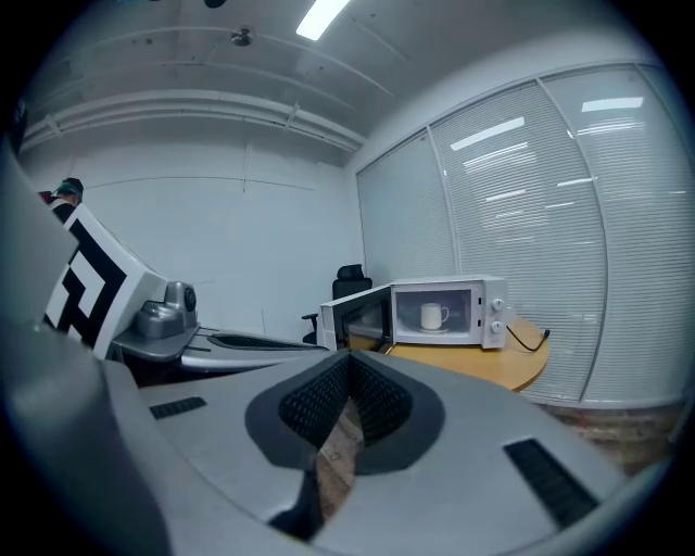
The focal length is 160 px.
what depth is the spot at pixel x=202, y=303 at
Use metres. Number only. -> 1.298
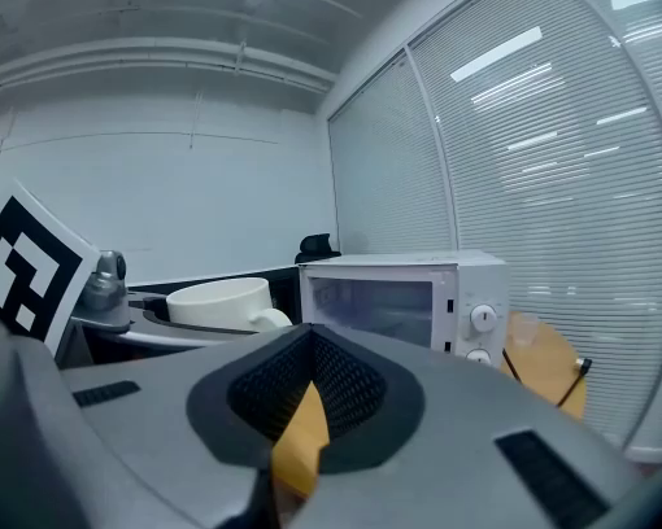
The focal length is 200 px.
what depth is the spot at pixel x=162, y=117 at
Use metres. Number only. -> 1.199
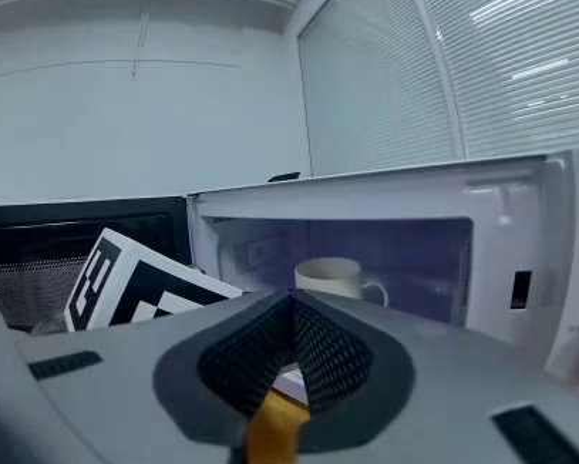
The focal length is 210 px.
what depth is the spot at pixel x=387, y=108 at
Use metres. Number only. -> 0.941
